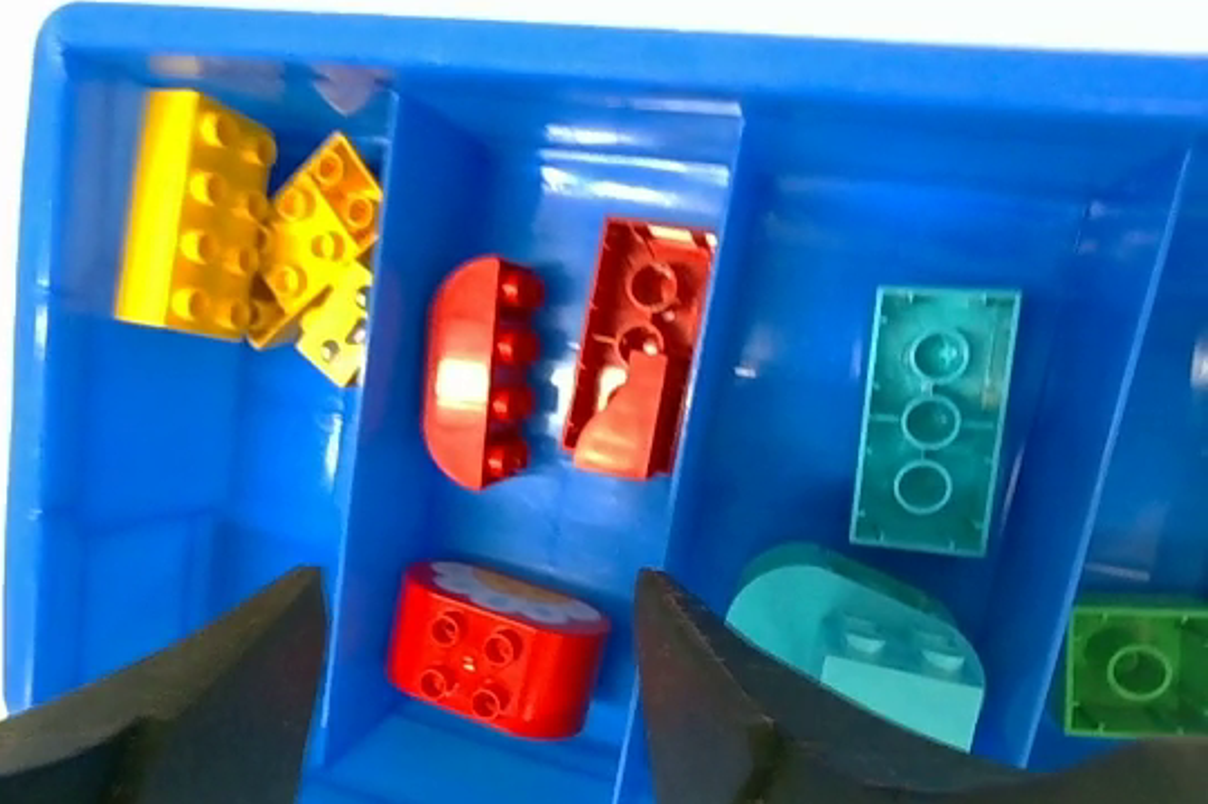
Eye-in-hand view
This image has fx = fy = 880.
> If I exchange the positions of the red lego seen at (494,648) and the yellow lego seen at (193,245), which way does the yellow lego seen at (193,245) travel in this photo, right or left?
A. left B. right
B.
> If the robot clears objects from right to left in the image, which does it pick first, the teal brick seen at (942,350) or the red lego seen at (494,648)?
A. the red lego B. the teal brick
B.
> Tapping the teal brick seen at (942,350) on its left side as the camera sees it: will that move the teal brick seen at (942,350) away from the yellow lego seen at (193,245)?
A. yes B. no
A.
